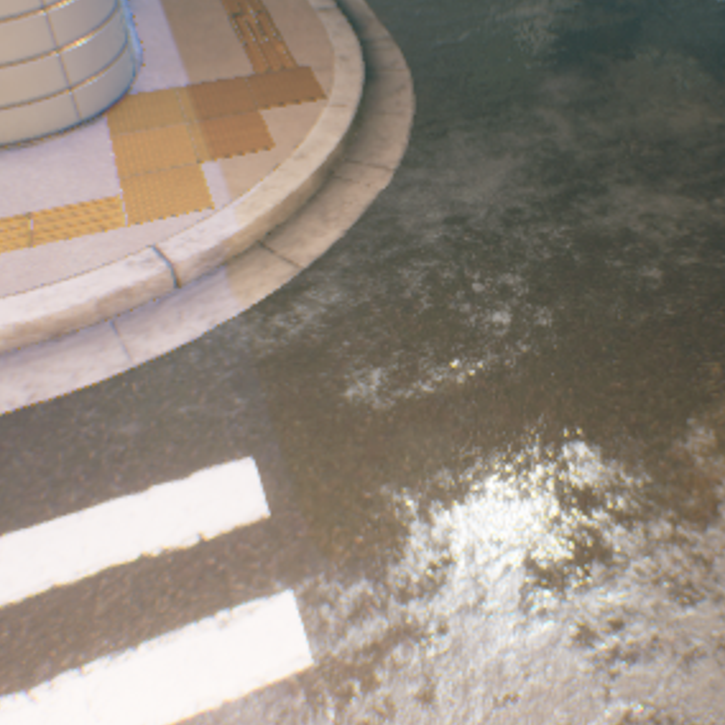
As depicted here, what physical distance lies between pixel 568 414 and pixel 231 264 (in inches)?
87.9

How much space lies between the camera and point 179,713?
11.5 feet

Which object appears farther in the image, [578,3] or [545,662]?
[578,3]

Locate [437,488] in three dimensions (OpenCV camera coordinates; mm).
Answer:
(387, 585, 4032)

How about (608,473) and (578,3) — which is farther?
(578,3)

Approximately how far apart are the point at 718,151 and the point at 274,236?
3.35 m

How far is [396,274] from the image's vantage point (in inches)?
197

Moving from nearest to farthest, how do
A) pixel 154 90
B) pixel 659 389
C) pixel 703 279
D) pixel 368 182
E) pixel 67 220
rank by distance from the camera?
1. pixel 659 389
2. pixel 703 279
3. pixel 67 220
4. pixel 368 182
5. pixel 154 90

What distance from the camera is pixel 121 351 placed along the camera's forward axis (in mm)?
4716

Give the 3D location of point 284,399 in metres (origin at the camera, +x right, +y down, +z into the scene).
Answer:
(-0.37, 0.16, 4.44)

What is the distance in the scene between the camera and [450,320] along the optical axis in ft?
15.5

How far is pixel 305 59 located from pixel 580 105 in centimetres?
222

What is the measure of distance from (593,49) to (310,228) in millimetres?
3377

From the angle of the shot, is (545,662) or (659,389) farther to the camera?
(659,389)

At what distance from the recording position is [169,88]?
6108mm

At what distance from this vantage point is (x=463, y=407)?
4.33 metres

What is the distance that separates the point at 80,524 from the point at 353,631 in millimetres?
1352

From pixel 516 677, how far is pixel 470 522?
0.71 m

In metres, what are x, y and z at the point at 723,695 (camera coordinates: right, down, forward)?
(1.48, 1.34, 3.31)

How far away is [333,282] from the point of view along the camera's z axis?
5.00m

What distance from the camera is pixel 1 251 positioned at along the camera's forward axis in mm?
4995

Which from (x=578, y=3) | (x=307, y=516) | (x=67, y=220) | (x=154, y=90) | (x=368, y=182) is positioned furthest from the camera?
(x=578, y=3)

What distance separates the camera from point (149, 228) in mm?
5071
